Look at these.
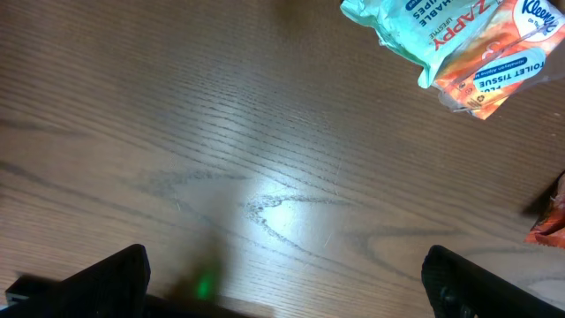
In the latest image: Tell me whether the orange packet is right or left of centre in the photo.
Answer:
Right.
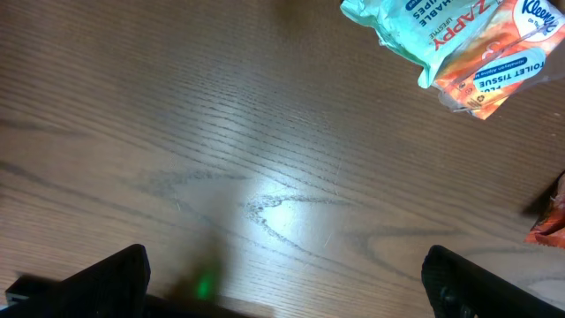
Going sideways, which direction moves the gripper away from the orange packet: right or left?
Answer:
Left.
